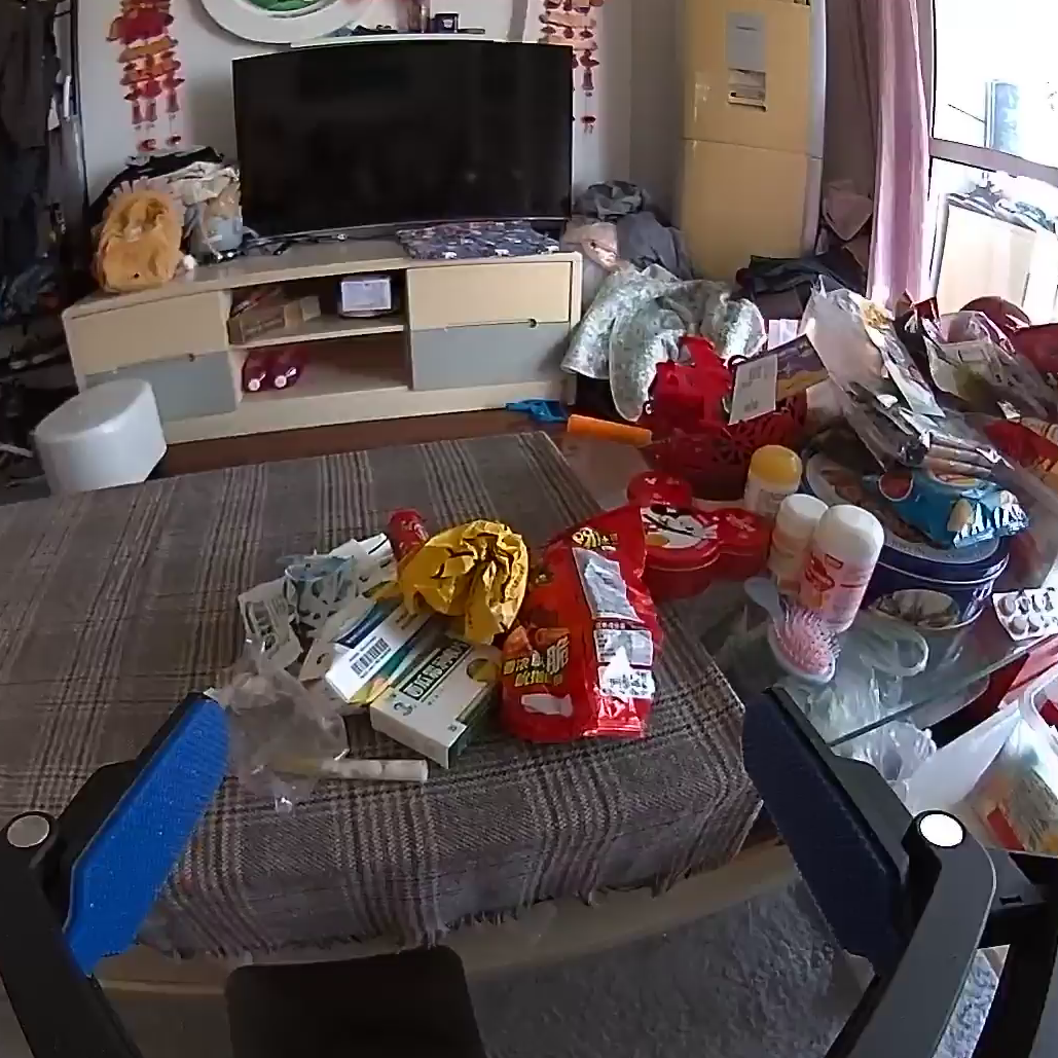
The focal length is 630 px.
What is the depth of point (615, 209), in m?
1.862
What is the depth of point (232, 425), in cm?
173.2
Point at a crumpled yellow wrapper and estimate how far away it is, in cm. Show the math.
Position in the image: (467, 579)
Opposite edges: (422, 545), (522, 604)
Size in the image = √((522 - 422)² + (604 - 545)²) = 116 px
Real size ≈ 8.1 cm
Distance = focal length × real size / size in the image = 630 × 8.1 / 116 = 44.0 cm
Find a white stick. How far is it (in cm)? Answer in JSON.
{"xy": [379, 771], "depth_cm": 38.4}
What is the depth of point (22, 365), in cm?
171.2
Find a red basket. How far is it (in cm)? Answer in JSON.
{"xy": [719, 425], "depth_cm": 61.7}
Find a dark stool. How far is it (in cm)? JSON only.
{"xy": [369, 1052], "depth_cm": 33.9}
